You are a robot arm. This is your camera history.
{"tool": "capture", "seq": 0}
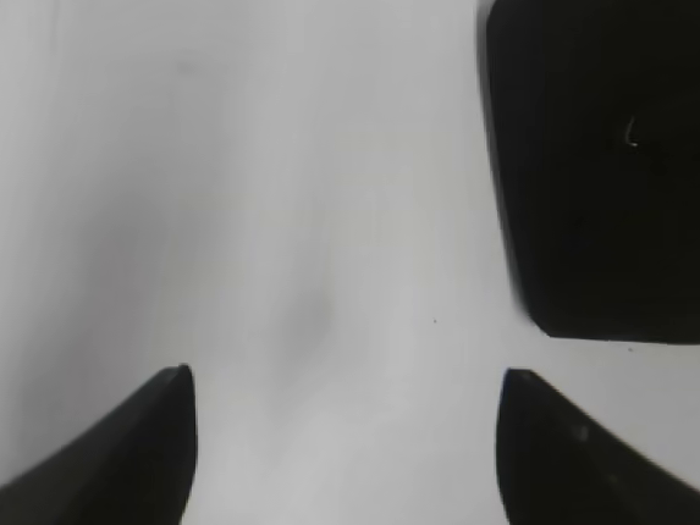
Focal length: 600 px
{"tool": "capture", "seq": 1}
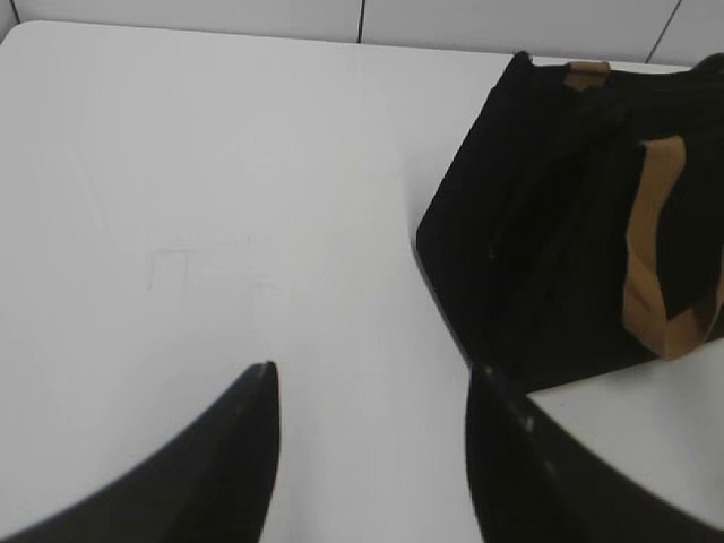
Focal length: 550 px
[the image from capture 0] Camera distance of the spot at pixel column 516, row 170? It's 25.9 cm away.
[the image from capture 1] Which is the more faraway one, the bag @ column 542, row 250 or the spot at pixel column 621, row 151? Farther: the bag @ column 542, row 250
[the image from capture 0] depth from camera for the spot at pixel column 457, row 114 I'd say 27.2 cm.
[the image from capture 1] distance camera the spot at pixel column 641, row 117 Its depth is about 28.6 cm.
